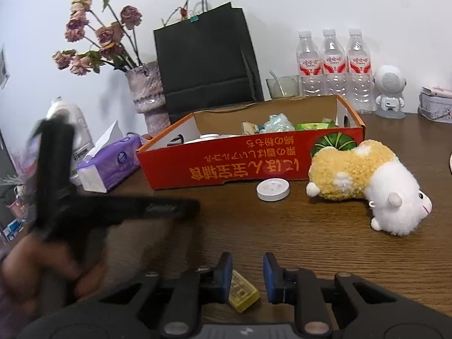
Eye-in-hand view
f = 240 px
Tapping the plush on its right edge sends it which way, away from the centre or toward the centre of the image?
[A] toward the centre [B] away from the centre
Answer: A
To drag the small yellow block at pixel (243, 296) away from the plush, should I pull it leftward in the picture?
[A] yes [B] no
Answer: A
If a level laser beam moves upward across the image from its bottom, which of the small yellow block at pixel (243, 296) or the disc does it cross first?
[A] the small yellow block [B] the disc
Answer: A
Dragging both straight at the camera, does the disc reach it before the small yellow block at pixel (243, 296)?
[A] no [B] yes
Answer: A
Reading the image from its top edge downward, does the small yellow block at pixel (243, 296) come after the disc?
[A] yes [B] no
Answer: A
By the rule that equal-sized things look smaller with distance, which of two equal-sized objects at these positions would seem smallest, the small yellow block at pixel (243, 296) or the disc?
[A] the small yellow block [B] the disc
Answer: B
